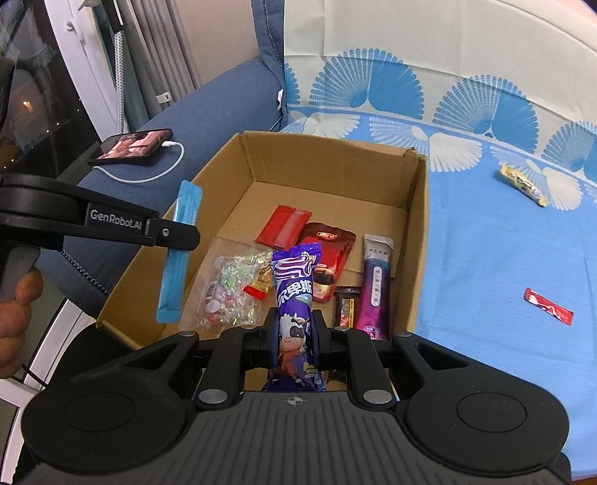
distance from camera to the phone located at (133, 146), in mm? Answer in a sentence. The estimated depth of the phone located at (133, 146) from the camera is 359 millimeters.
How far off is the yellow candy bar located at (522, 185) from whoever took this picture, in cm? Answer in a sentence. The yellow candy bar located at (522, 185) sits 40.6 centimeters from the camera.
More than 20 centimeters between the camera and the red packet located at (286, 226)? Yes
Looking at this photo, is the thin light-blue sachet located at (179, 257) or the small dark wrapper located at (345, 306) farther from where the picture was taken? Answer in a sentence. Between the thin light-blue sachet located at (179, 257) and the small dark wrapper located at (345, 306), the one lying at greater depth is the small dark wrapper.
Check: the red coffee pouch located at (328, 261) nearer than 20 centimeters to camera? No
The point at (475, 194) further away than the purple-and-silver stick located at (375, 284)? Yes
